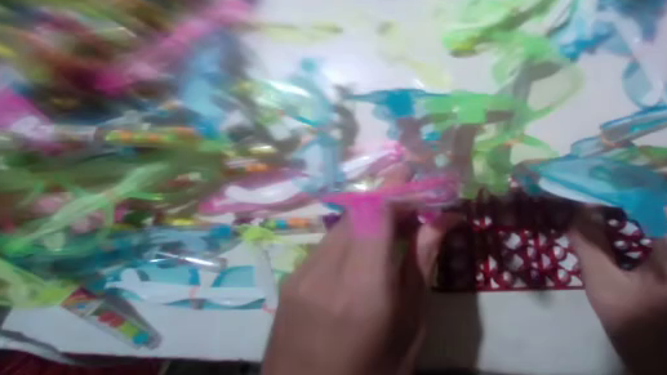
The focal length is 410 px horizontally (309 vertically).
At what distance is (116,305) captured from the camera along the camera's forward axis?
0.334 m

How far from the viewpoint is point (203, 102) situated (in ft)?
0.895

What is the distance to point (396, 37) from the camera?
0.292 metres

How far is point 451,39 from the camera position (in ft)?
0.909

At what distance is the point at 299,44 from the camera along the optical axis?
316 millimetres

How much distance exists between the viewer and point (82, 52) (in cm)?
27.3

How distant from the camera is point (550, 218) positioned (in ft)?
0.874

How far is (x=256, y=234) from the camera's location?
0.263 meters
